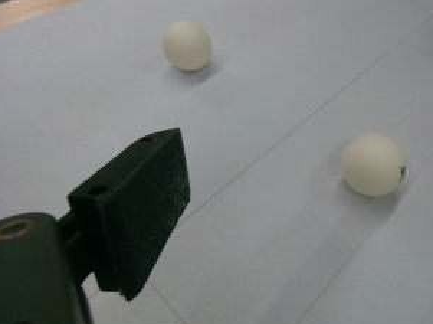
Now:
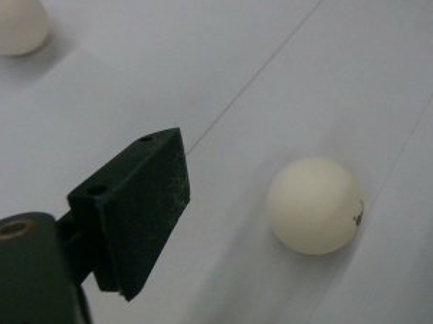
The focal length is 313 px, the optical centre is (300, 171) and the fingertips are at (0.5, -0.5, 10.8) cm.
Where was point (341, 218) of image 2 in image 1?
[392, 164]
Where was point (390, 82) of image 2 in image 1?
[427, 110]
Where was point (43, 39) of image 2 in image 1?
[206, 62]
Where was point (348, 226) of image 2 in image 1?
[395, 173]
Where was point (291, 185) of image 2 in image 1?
[361, 143]
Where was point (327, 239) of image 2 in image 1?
[379, 184]
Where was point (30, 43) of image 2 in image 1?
[200, 63]
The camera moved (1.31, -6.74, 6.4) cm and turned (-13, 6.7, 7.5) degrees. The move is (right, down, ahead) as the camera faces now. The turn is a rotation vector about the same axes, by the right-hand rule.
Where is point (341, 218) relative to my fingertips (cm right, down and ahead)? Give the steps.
Same point in image 1: (392, 164)
Lens distortion: small
Without the rotation = (392, 164) rotated by (13, -6.7, -7.5) degrees = (349, 83)
Parallax in y = 83 - 218 = -135 px
Pixels from centre = 83 - 171 = -88 px
Depth = (focal length × move down - pixels from centre × move ahead) / parallax = (313 × (-6.74) - (-88) × 6.4) / (-135) = (-2109.62 - (-563.2)) / (-135) = -1546.42 / (-135) = 11.5 cm
Right of the camera = (x - centre x) × depth / focal length = (341 - 300) × 11.5 / 313 = 1.5 cm
Down from the camera = (y - centre y) × depth / focal length = (218 - 171) × 11.5 / 313 = 1.7 cm
From the fingertips = (right, down, depth) - fingertips = (1.5, 1.7, 11.5) - (0.5, -0.5, 10.8) = (1.0, 2.2, 0.7) cm
Between the fingers? no
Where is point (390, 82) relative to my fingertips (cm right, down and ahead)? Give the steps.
Same point in image 1: (427, 110)
Lens distortion: small
Without the rotation = (427, 110) rotated by (13, -6.7, -7.5) degrees = (380, 21)
Parallax in y = 21 - 82 = -61 px
Pixels from centre = 21 - 171 = -150 px
Depth = (focal length × move down - pixels from centre × move ahead) / parallax = (313 × (-6.74) - (-150) × 6.4) / (-61) = (-2109.62 - (-960)) / (-61) = -1149.62 / (-61) = 18.8 cm
Right of the camera = (x - centre x) × depth / focal length = (390 - 300) × 18.8 / 313 = 5.4 cm
Down from the camera = (y - centre y) × depth / focal length = (82 - 171) × 18.8 / 313 = -5.3 cm
From the fingertips = (right, down, depth) - fingertips = (5.4, -5.3, 18.8) - (0.5, -0.5, 10.8) = (4.9, -4.8, 8.0) cm
Between the fingers? no
